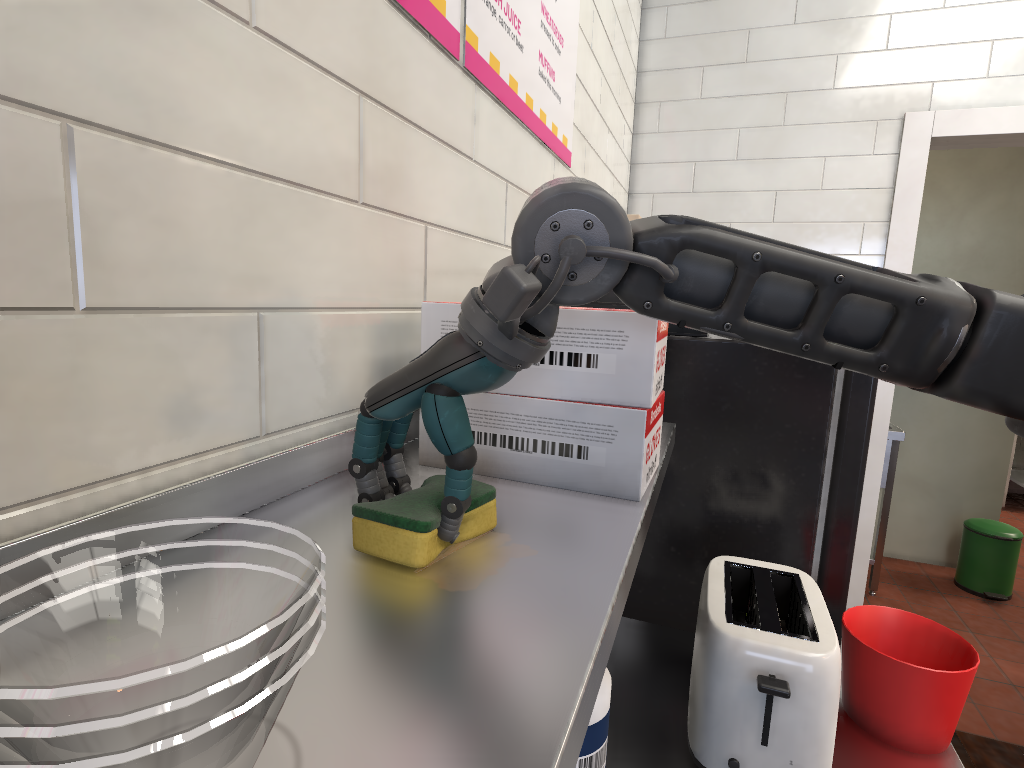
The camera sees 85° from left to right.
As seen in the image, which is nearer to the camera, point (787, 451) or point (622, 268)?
point (622, 268)

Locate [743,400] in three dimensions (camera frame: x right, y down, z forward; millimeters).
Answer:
(420, 30, 1021)

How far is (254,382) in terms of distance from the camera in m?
0.447

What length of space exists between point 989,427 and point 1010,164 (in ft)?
4.734

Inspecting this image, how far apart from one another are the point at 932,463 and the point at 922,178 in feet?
7.497

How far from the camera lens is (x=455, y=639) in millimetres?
292

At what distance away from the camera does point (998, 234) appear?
3086 mm

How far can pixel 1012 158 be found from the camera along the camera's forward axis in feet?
9.923

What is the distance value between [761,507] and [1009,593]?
3063mm

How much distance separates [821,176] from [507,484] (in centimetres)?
182.7

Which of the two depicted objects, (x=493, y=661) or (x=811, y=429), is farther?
(x=811, y=429)

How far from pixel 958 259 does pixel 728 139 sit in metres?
2.165

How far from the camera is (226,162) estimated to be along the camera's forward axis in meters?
0.404

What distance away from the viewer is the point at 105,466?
341 mm

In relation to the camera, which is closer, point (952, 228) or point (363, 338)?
point (363, 338)

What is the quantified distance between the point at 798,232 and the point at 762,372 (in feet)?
3.709

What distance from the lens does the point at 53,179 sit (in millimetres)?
301

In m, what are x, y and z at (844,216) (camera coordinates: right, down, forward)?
(1.085, -0.547, 1.835)

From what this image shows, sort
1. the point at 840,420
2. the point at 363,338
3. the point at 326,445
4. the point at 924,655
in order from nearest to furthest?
the point at 326,445 → the point at 363,338 → the point at 924,655 → the point at 840,420

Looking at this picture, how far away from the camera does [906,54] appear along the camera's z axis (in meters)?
1.726

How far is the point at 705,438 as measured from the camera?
1.051 meters

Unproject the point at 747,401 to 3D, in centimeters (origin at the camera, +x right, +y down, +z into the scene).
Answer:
(42.6, 3.2, 101.8)

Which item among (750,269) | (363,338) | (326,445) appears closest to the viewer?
(750,269)
